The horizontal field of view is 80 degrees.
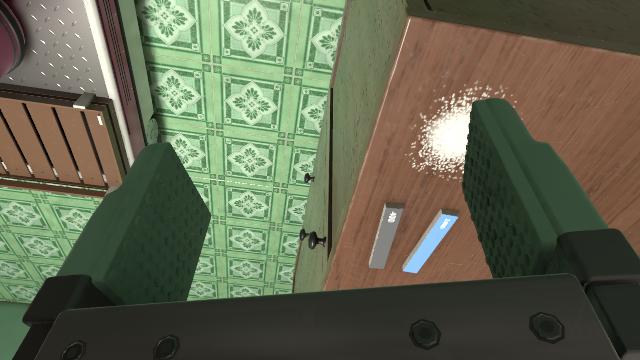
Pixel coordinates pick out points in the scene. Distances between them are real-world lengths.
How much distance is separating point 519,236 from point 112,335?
85 mm

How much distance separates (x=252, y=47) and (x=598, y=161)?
3.142ft

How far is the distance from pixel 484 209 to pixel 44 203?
196.2 cm

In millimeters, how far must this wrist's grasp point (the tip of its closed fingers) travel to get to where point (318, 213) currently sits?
800

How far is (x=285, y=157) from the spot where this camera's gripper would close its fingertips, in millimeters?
1291

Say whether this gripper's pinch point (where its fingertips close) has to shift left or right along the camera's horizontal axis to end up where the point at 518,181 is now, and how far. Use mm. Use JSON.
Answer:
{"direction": "right", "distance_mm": 44}

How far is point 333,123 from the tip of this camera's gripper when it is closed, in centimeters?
80.9

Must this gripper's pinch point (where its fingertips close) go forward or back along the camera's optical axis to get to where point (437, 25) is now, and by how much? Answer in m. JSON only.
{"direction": "forward", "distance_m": 0.157}

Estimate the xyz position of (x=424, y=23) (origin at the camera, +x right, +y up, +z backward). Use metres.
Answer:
(0.079, 0.119, -0.288)

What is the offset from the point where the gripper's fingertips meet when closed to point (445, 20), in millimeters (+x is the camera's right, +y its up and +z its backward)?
(94, 116, -158)

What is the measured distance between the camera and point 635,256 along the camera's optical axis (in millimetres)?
68

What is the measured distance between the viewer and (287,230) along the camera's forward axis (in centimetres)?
171.4

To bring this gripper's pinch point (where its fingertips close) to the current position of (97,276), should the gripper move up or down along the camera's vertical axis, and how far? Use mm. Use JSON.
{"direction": "down", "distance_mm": 27}

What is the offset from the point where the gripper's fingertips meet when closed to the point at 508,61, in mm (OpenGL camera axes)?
(151, 91, -176)

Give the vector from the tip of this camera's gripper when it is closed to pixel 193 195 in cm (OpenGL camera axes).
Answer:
(-4.6, -1.0, -0.5)

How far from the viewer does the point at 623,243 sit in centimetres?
7.0

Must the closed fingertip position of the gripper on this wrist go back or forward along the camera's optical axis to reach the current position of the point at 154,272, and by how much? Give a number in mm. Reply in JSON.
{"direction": "back", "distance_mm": 24}

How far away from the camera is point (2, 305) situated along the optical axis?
2.237 metres

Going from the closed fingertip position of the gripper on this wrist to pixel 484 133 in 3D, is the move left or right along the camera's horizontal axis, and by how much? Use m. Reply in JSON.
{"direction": "right", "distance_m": 0.044}

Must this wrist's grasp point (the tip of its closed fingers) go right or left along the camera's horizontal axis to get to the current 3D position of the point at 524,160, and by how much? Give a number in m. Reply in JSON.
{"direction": "right", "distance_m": 0.047}
